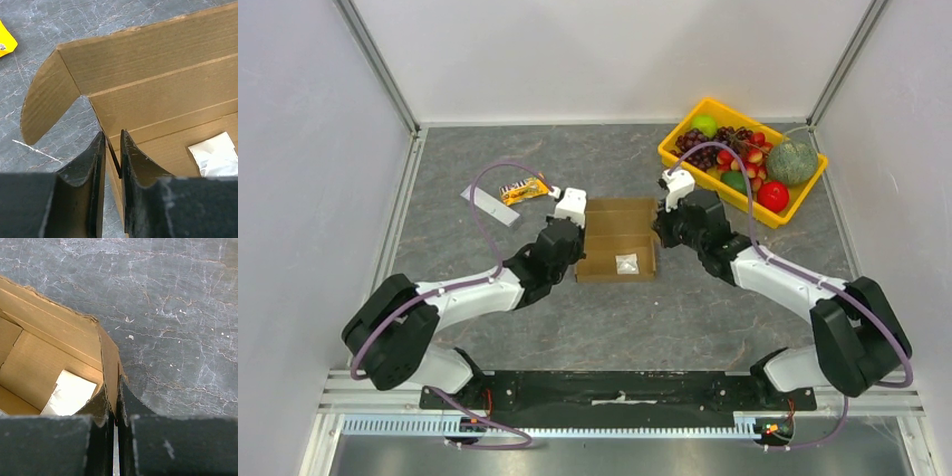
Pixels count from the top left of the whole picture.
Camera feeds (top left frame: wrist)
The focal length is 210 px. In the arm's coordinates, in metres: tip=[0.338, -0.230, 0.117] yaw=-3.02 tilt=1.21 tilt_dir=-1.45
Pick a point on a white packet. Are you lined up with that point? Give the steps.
White packet: at (217, 155)
Spot straight below the gripper: (114, 156)
Gap right in the image ≈ 0.118 m
Gap up in the image ≈ -0.001 m
Image right, in the arm's axes = (cos(yaw), sin(yaw)) = (cos(-3.02), sin(-3.02)) = (-0.993, -0.121)
Image up, in the arm's axes = (-sin(yaw), cos(yaw)) = (0.121, -0.993)
Move = gap right × image right + gap up × image up = 0.118 × (-0.993, -0.121) + (-0.001) × (0.121, -0.993) = (-0.117, -0.013) m
Target = tip + move = (0.338, -0.230) + (-0.117, -0.013) = (0.221, -0.243) m
Distance to move = √((-0.117)² + (-0.013)²) = 0.118 m
Lined up (within 0.02 m)? 0.118 ≥ 0.02, so no
